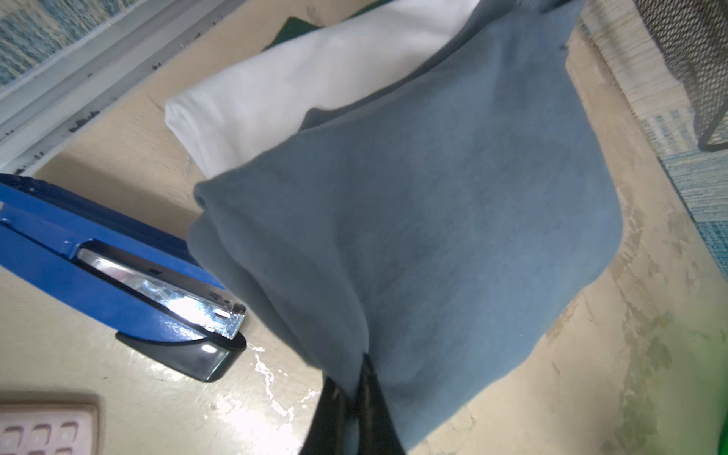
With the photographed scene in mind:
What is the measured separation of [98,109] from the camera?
6.87 inches

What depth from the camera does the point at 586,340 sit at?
0.976 ft

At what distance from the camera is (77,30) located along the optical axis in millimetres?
192

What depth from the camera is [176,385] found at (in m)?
0.169

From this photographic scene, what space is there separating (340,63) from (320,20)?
9.1 centimetres

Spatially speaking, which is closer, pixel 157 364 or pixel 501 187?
pixel 501 187

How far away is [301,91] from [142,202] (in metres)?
0.124

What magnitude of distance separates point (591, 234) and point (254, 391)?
0.233 meters

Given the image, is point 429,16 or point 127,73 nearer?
point 429,16

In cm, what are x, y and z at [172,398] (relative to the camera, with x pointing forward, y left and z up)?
(16.8, 11.7, -11.1)

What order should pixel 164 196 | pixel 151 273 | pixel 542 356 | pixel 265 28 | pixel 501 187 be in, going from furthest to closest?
1. pixel 542 356
2. pixel 265 28
3. pixel 164 196
4. pixel 151 273
5. pixel 501 187

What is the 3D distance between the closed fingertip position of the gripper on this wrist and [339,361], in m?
0.019

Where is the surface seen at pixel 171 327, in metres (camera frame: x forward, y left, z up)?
(0.147, 0.103, -0.058)

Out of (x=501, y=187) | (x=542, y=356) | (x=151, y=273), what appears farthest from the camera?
(x=542, y=356)

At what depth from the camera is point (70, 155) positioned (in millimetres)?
156

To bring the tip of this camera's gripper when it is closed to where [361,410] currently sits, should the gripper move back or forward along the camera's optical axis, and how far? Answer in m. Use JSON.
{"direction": "back", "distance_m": 0.025}

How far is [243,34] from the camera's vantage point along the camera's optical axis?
7.43 inches

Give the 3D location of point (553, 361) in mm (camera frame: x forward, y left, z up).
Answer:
(280, -224, -146)

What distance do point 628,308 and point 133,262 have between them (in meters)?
0.517

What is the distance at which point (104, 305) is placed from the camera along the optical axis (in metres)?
0.138

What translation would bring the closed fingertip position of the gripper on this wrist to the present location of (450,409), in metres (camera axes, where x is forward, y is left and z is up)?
(0.015, -0.044, -0.025)

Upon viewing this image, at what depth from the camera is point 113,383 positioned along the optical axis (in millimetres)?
159

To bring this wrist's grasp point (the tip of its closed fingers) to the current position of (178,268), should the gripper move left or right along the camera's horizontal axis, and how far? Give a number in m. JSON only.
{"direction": "left", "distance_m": 0.094}

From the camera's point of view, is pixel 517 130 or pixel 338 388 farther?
pixel 517 130

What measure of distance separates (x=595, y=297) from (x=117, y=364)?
0.464 meters

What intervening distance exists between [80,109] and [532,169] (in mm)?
287

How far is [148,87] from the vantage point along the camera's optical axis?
0.557 feet
